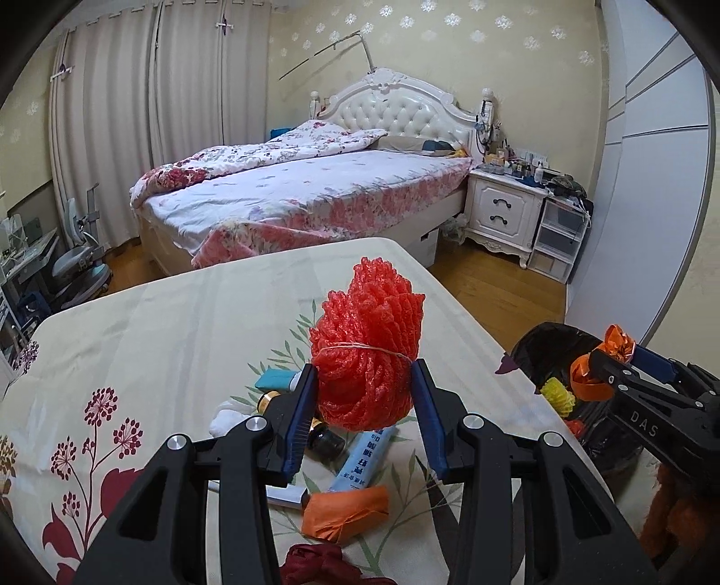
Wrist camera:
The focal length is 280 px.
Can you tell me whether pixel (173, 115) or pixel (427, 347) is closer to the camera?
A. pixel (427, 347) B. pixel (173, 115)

A

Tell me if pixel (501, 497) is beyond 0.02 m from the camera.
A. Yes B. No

A

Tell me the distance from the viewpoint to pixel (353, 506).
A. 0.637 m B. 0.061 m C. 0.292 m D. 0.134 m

D

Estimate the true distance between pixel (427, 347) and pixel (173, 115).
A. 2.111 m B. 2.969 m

B

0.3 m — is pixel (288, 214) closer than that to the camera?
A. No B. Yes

A

